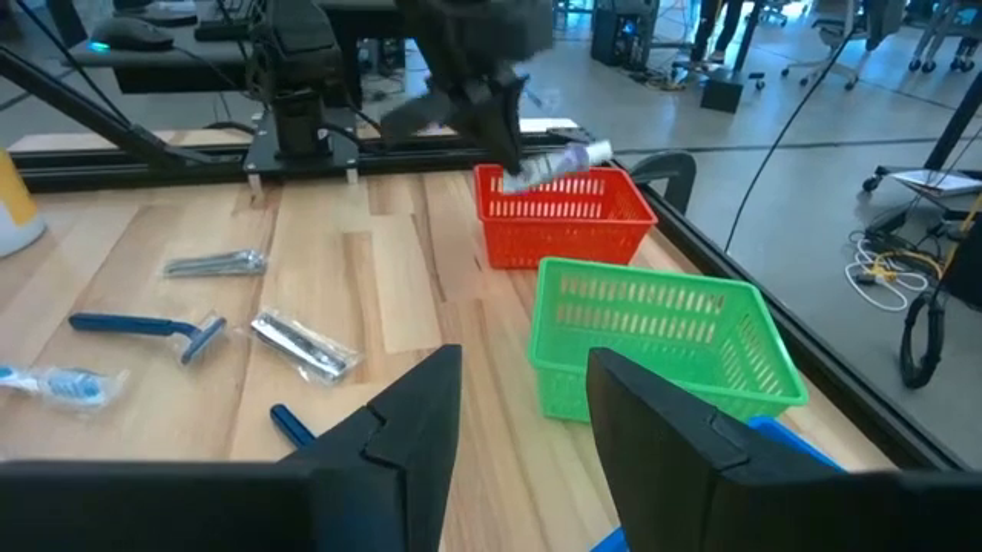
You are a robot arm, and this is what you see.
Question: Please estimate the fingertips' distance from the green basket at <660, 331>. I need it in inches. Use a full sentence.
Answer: The gap between the jaw tips and the green basket at <660, 331> is about 11.6 in.

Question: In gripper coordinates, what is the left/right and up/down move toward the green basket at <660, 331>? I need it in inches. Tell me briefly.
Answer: Move 4.7 in to the right and 4.5 in down.

